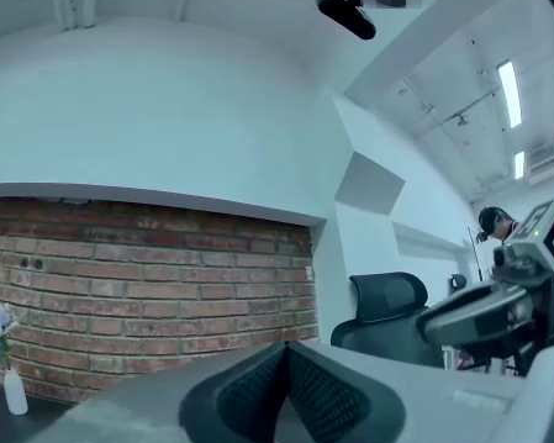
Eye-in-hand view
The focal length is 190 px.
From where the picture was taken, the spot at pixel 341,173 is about 72.2 cm away.
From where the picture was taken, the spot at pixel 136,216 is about 56.4 cm away.
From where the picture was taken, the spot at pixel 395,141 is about 170.7 cm away.
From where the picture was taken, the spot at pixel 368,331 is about 47.6 cm away.
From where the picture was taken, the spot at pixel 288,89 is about 106.1 cm away.
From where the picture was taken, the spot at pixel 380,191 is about 81.1 cm away.
